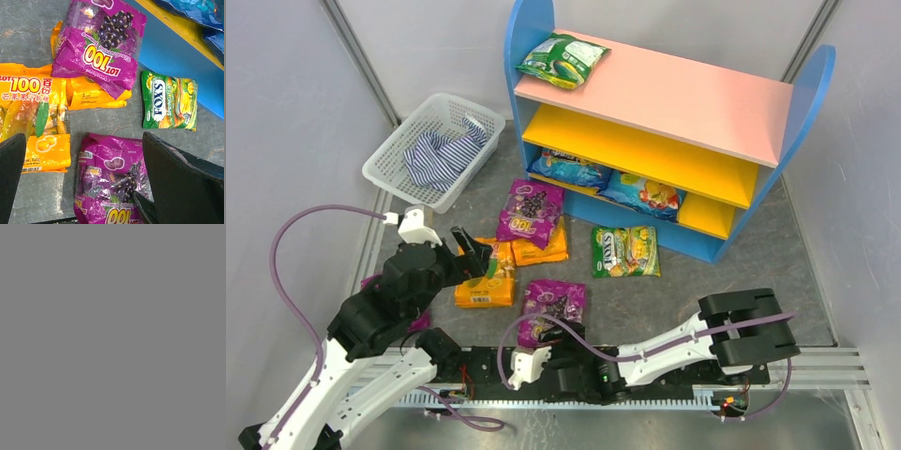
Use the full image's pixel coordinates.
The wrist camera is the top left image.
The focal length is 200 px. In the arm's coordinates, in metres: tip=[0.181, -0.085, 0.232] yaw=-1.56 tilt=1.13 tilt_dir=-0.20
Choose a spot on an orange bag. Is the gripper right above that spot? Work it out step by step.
Orange bag: pixel (20, 112)
Where the gripper would land: (39, 146)
Gap right in the image: about -0.031 m
Gap up in the image: about 0.046 m
Image right, in the arm's axes = (cos(yaw), sin(yaw)) = (cos(-1.56), sin(-1.56)) = (0.011, -1.000)
Image up, in the arm's axes = (-sin(yaw), cos(yaw)) = (1.000, 0.011)
Move = gap right * image right + gap up * image up = -0.031 * (0.011, -1.000) + 0.046 * (1.000, 0.011) = (0.046, 0.032) m
New position = tip + move = (0.181, -0.085) + (0.046, 0.032) = (0.227, -0.053) m
Length of the move = sqrt(0.046^2 + 0.032^2) = 0.056 m
Lined up (within 0.02 m)? 0.056 >= 0.02, so no
